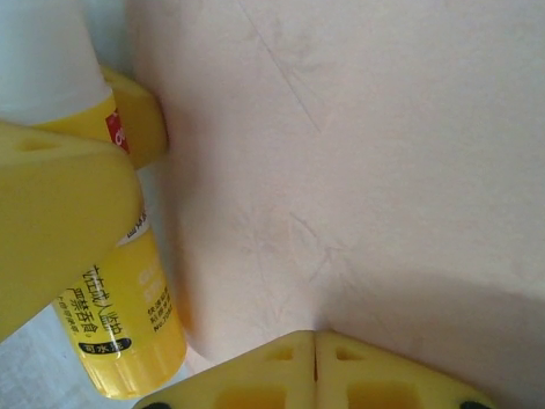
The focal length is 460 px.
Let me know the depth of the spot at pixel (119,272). 10 cm
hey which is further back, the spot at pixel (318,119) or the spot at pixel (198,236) the spot at pixel (198,236)
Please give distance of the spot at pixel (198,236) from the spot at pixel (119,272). 2 cm
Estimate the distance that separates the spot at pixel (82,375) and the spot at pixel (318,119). 20 cm
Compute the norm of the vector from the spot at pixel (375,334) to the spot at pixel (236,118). 5 cm
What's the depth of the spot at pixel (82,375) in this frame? 22 cm
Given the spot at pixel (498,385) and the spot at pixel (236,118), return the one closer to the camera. the spot at pixel (498,385)
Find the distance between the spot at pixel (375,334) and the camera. 8 cm
